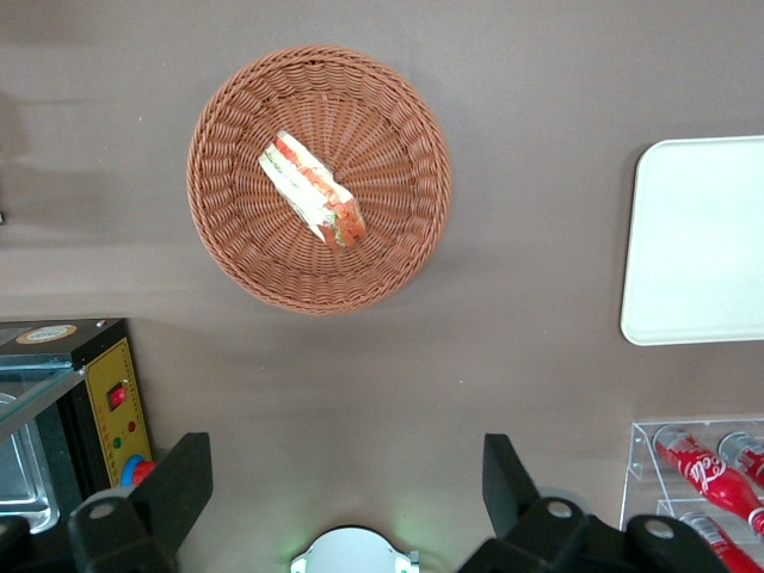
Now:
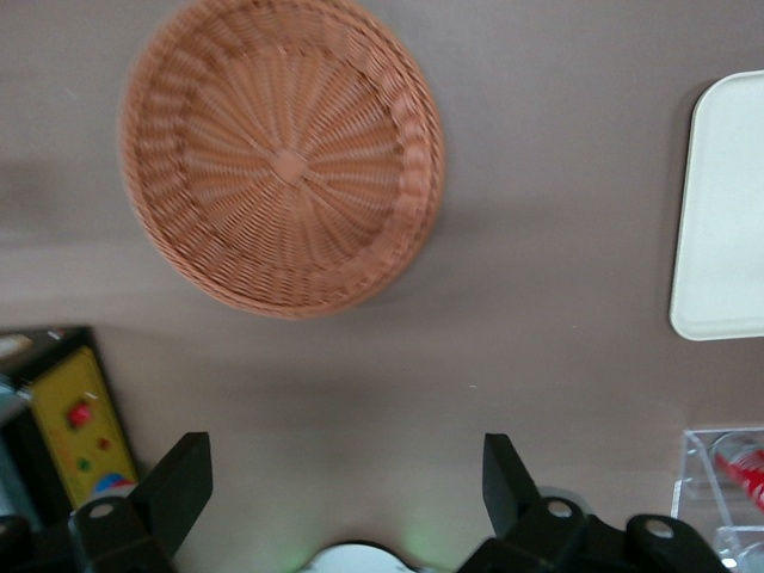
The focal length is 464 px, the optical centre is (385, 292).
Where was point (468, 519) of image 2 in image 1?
[452, 505]
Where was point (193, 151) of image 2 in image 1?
[242, 171]
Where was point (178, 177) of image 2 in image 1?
[227, 192]
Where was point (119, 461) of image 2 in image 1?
[142, 444]
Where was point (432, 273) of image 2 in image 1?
[432, 283]
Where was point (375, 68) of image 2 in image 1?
[399, 116]
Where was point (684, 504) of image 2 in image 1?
[632, 486]
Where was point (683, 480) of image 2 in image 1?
[631, 465]
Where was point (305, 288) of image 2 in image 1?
[326, 289]
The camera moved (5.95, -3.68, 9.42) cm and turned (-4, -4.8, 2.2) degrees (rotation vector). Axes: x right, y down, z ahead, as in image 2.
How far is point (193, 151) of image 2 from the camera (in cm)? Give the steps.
Same point in image 1: (242, 171)
Lens distortion: small
Corrected for the turn = (242, 171) rotated by (4, 4.8, -2.2) degrees = (276, 144)
Shift in x = 276 − 193 = 83 px
Pixels from centre = 276 − 385 = -109 px
Depth = (focal length × move right − pixels from centre × move ahead) / shift = (464 × 5.95 − (-109) × 9.42) / 83 = (2760.8 − (-1026.78)) / 83 = 3787.58 / 83 = 45.6 cm
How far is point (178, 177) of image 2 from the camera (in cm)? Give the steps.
Same point in image 1: (227, 192)
Lens distortion: small
Corrected for the turn = (227, 192) rotated by (4, 4.8, -2.2) degrees = (263, 166)
Shift in x = 263 − 178 = 85 px
Pixels from centre = 263 − 385 = -122 px
Depth = (focal length × move right − pixels from centre × move ahead) / shift = (464 × 5.95 − (-122) × 9.42) / 85 = (2760.8 − (-1149.24)) / 85 = 3910.04 / 85 = 46.0 cm
